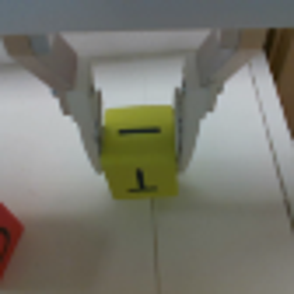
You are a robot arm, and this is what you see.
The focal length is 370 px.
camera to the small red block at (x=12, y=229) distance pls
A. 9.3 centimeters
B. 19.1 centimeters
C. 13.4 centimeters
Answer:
B.
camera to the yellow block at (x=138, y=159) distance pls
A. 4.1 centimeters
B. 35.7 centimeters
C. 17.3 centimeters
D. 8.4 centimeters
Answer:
C.
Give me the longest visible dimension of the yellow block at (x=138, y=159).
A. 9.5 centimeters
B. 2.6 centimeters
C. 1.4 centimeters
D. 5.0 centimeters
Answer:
D.
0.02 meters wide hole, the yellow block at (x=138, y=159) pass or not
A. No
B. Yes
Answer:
A.
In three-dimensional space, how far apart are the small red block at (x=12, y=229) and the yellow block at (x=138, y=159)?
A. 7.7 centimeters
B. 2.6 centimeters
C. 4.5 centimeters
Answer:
A.
